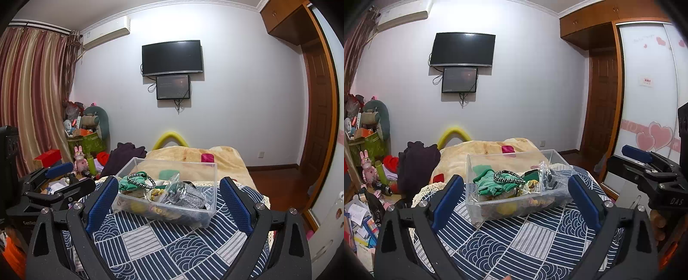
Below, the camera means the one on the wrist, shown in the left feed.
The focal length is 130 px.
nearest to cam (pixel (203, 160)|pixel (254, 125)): pixel (203, 160)
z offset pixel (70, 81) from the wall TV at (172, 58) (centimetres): 23
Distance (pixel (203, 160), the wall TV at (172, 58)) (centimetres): 123
